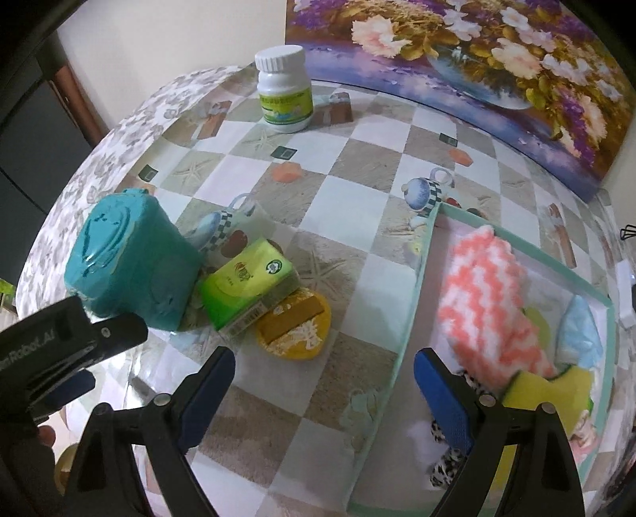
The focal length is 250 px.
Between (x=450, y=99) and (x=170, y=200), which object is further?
(x=450, y=99)

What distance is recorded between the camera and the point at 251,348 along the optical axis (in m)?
0.170

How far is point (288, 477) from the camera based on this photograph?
0.133 meters

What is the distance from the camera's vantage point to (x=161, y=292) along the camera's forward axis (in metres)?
0.143

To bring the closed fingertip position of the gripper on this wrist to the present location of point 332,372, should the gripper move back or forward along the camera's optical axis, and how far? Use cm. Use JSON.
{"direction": "forward", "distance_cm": 3.4}

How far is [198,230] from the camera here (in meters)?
0.207

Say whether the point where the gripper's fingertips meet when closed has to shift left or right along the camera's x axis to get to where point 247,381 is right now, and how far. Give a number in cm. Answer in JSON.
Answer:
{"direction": "left", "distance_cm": 5.5}

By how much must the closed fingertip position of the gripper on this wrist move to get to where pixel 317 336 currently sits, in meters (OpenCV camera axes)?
(-0.004, -0.001, 0.022)

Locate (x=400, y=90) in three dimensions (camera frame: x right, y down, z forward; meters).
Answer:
(0.120, -0.291, 0.276)

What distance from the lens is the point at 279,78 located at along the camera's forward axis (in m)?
0.178

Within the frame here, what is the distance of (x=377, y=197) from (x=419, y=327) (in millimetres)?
123

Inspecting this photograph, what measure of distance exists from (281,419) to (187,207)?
21.7cm

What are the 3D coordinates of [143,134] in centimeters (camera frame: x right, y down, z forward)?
(-32.0, -26.0, 28.9)

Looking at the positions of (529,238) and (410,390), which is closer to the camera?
(410,390)

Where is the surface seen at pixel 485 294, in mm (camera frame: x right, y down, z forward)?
(107, 10, 134)

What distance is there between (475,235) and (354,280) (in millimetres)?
105

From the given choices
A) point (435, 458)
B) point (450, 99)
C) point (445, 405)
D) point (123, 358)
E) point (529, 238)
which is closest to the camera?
point (445, 405)

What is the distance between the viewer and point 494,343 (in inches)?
4.57

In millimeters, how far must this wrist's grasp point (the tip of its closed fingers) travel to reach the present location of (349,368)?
47

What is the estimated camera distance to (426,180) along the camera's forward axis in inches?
8.67

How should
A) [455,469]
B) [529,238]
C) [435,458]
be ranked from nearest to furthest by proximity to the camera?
[455,469]
[435,458]
[529,238]

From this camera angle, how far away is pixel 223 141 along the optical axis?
25.3 centimetres

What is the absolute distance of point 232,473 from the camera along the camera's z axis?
13.2 centimetres

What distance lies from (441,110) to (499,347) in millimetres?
351

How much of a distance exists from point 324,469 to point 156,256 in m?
0.185

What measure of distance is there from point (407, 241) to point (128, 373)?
0.915 feet

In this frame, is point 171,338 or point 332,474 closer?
point 332,474
